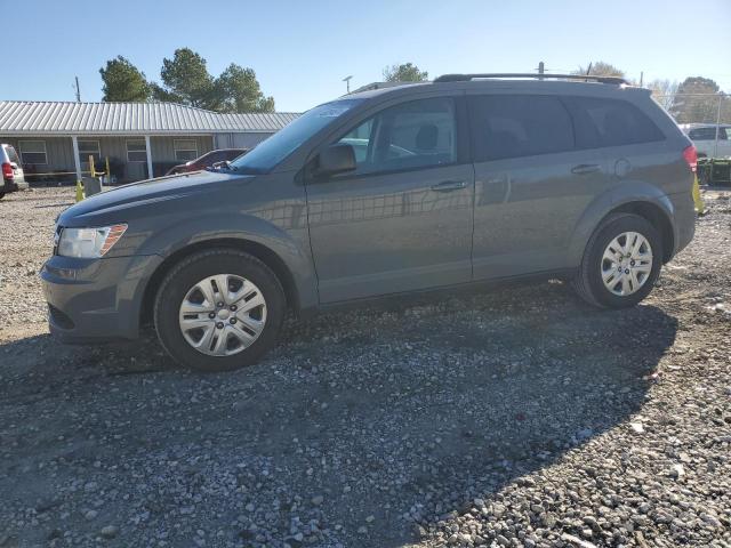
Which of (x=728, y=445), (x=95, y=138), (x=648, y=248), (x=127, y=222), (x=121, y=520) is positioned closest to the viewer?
(x=121, y=520)

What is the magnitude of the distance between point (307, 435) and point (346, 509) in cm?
65

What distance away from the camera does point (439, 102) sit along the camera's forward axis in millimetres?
4383

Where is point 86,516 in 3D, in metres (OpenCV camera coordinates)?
(-1.20, 1.04, 2.45)

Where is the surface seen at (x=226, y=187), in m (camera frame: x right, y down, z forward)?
(-0.93, -0.58, 3.84)

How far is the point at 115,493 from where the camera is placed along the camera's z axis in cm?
261

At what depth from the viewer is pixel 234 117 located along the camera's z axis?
1352 inches

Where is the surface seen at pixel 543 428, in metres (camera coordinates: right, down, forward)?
(0.96, 0.84, 3.10)

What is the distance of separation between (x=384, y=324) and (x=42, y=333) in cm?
286

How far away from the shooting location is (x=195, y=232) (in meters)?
3.71

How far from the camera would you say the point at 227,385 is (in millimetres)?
3701

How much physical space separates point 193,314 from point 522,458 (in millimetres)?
2246

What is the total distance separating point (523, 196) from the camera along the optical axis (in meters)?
4.47

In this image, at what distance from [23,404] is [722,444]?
3962mm

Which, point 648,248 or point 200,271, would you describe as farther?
point 648,248

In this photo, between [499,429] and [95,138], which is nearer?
[499,429]

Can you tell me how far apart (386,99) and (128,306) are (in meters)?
2.34

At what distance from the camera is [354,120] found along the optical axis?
415 centimetres

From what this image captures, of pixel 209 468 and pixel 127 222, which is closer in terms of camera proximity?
pixel 209 468

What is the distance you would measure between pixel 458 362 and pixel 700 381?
4.95 ft

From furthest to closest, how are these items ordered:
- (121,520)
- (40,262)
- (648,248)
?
(40,262), (648,248), (121,520)

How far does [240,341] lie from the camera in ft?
12.8

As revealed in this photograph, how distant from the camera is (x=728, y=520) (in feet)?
7.72
